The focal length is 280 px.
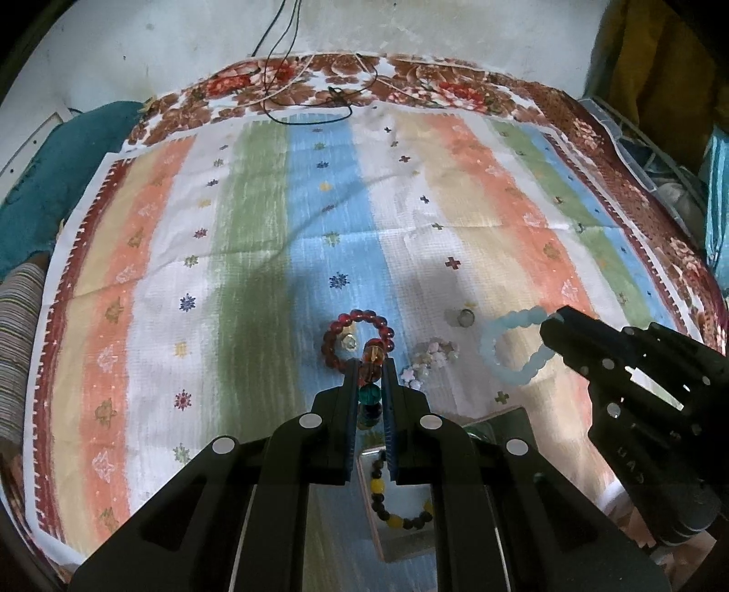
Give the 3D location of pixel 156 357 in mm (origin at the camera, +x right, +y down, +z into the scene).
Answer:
(-240, 64, 245)

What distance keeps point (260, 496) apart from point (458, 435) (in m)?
0.06

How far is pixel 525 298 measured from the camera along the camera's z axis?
32.6 cm

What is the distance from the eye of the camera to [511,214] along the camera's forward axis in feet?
1.32

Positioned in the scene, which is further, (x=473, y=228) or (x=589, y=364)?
(x=473, y=228)

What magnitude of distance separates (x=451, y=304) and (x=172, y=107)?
889 millimetres

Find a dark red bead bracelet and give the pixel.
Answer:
[358,337]

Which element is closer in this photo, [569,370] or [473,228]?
[569,370]

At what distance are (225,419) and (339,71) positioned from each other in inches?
34.27

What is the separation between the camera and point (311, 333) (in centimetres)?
28.5

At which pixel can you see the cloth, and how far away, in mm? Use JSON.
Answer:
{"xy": [254, 218], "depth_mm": 356}

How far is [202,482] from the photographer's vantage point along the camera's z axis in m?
0.05

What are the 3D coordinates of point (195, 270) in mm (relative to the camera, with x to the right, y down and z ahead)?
(-221, -38, 305)

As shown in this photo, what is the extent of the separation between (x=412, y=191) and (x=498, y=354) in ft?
0.86

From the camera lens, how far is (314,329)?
28.7cm

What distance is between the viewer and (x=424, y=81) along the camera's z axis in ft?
2.04

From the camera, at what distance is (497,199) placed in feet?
1.38

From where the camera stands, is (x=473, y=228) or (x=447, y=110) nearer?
(x=473, y=228)

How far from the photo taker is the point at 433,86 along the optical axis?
620mm
